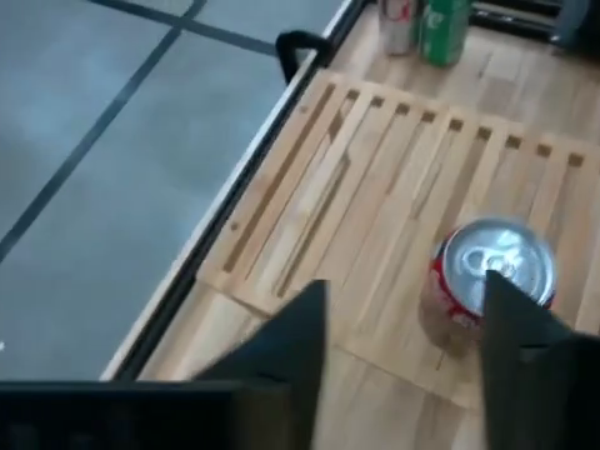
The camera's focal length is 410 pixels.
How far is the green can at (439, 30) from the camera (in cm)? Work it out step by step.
Actual span ~ 6.4 cm
Endpoints: (420, 27), (464, 34)
Apparent span = sqrt((464 - 420)**2 + (34 - 27)**2) = 45 px
Distance from the camera = focal length * actual span / apparent span = 410 * 6.4 / 45 = 58.3 cm
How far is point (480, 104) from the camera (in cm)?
59.3
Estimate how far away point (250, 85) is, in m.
1.810
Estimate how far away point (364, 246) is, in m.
0.352
